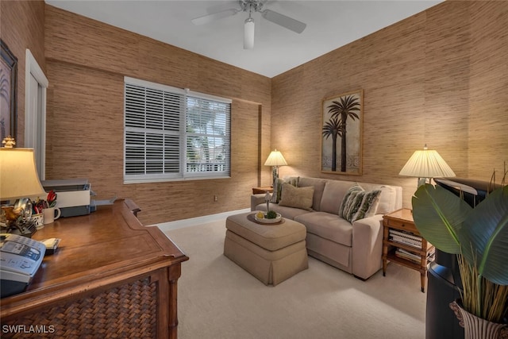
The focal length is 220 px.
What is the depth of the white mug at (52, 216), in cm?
139.7
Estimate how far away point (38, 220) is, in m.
1.30
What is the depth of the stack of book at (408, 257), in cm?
221.5
